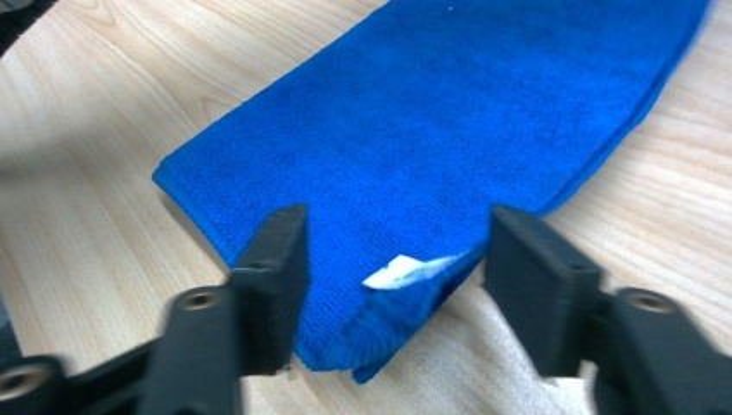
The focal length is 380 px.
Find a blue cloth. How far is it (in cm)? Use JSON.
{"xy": [461, 109], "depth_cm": 17.7}
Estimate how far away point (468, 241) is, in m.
0.131
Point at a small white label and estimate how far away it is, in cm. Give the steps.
Pixel: (404, 272)
Endpoints: (362, 283), (448, 256)
Size in the image = √((448 - 362)² + (283 - 256)²) = 90 px
Real size ≈ 3.1 cm
Depth = focal length · real size / size in the image = 380 · 3.1 / 90 = 13.1 cm
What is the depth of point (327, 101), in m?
0.193
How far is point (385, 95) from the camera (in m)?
0.189
